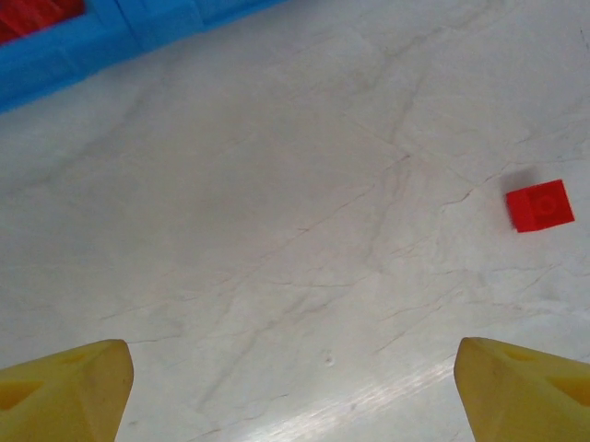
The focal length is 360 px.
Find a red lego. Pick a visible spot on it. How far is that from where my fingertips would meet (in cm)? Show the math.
Where the fingertips would meet: at (292, 359), depth ~ 9.3 cm
Red lego: at (537, 207), depth ~ 25.4 cm
Ahead = object depth - fingertip depth = 25.4 - 9.3 = 16.1 cm
Right of the fingertips ~ 17.5 cm
Down from the fingertips ~ -4.6 cm
Distance = sqrt(ahead**2 + right**2 + down**2) = sqrt(16.1**2 + 17.5**2 + (-4.6)**2) = 24.2 cm
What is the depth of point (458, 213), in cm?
27.2
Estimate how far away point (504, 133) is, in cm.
28.3
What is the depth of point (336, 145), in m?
0.27
